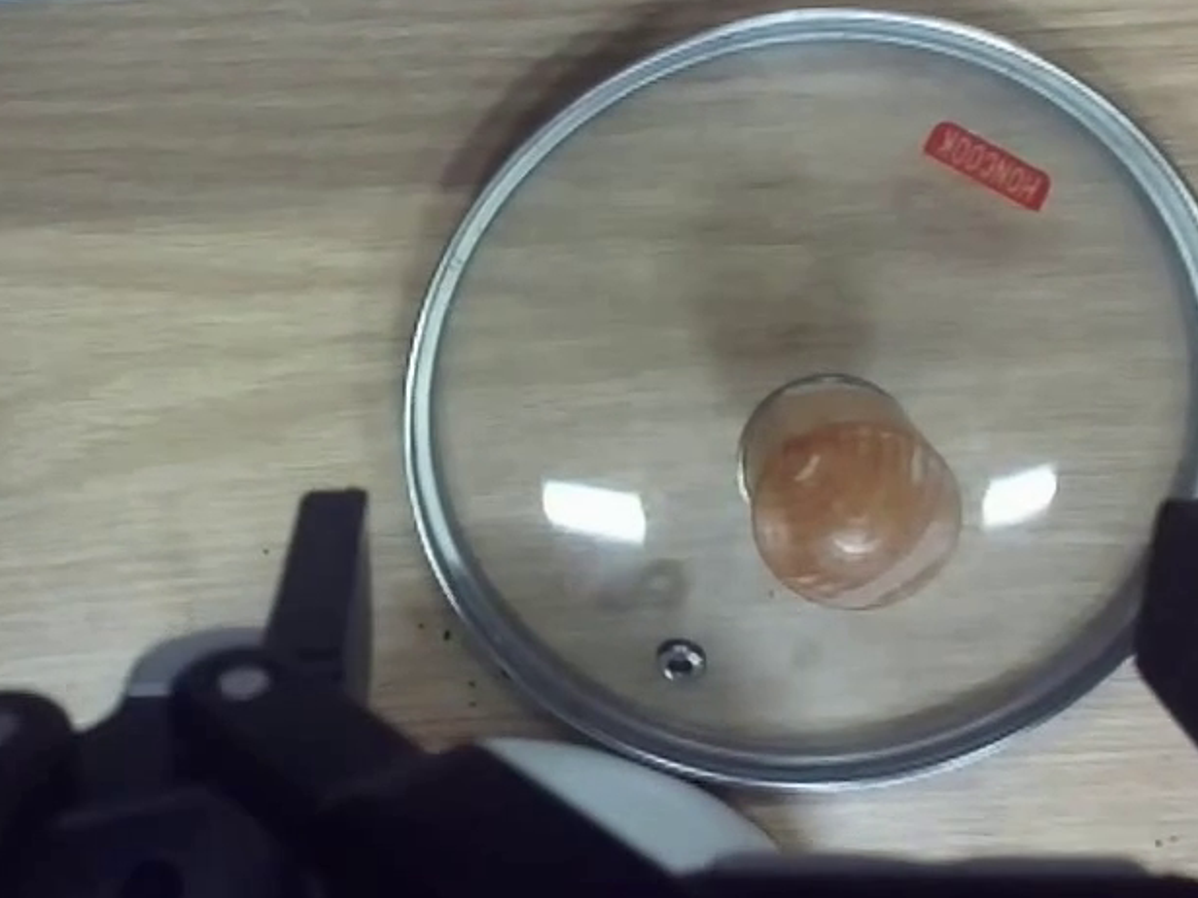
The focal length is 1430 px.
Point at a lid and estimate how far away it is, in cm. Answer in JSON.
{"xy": [930, 475], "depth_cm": 24.1}
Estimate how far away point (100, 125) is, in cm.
29.8
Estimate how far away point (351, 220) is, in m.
0.301
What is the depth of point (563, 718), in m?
0.319
